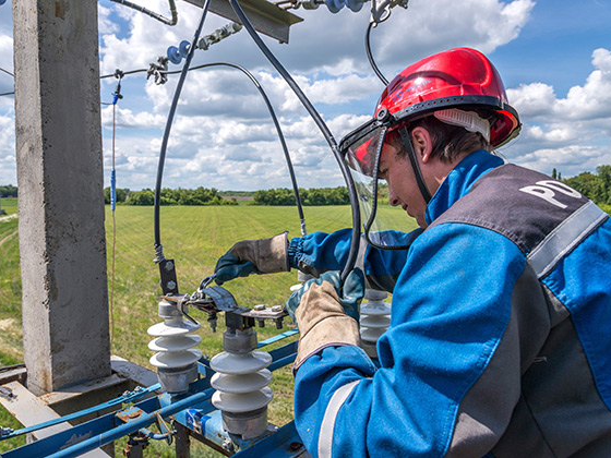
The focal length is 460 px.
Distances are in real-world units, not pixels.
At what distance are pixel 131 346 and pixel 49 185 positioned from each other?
424 centimetres

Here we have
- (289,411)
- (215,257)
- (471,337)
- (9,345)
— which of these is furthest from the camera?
(215,257)

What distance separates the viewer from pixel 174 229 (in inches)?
757

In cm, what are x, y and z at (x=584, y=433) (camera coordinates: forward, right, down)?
(90, 54, 39)

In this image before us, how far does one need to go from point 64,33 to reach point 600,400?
242cm

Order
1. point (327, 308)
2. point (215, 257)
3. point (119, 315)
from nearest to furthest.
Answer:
point (327, 308) → point (119, 315) → point (215, 257)

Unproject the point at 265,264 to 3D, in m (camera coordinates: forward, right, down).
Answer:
(2.32, -0.20, 0.18)

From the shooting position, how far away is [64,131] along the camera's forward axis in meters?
2.12

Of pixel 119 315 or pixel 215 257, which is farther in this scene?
pixel 215 257

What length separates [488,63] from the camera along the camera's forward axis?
1409 mm

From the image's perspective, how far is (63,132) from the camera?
6.94 feet

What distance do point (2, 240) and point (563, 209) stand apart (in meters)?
23.1

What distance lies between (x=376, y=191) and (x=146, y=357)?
4.91 metres

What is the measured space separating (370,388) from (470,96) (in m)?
0.85

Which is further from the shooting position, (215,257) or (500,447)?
(215,257)

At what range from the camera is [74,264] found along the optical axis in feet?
7.18

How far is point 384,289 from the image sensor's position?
7.57 ft

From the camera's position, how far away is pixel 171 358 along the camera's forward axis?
6.45 feet

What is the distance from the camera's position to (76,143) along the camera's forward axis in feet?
7.10

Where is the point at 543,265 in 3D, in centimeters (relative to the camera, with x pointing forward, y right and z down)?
(90, 46, 7)

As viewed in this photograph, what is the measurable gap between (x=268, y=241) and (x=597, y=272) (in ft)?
5.31

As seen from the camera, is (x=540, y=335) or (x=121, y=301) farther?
(x=121, y=301)

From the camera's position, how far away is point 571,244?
3.04 feet
